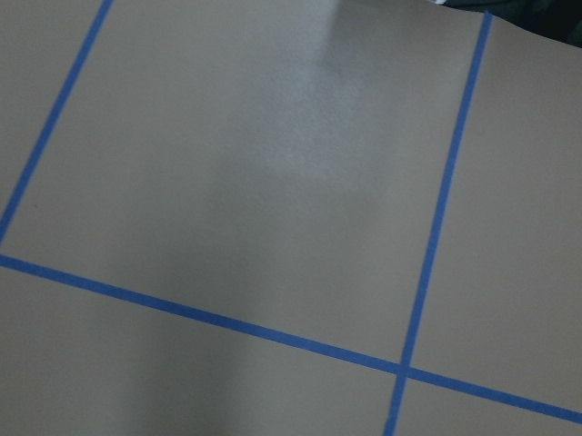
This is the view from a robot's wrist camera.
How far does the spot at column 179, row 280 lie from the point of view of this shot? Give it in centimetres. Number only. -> 39.6
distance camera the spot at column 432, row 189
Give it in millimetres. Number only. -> 434
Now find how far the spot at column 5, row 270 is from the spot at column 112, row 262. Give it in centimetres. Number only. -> 9.5
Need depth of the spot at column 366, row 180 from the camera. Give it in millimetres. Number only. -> 431
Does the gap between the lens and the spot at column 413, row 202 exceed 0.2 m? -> yes
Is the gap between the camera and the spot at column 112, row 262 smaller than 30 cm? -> no
